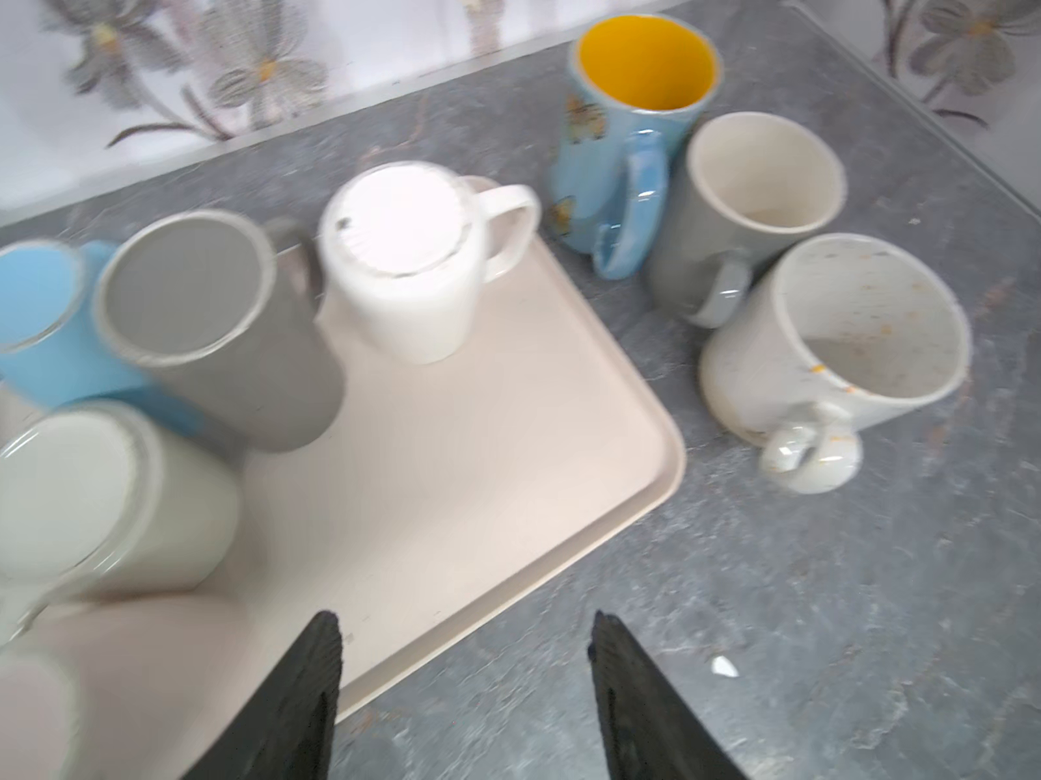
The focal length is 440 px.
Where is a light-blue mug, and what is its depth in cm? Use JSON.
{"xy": [18, 310], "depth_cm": 19.3}
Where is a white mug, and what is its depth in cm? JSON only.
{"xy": [842, 348], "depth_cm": 27.0}
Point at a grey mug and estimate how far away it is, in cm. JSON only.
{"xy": [209, 294], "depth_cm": 18.6}
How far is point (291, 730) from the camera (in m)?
0.070
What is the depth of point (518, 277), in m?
0.326
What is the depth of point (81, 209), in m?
0.352
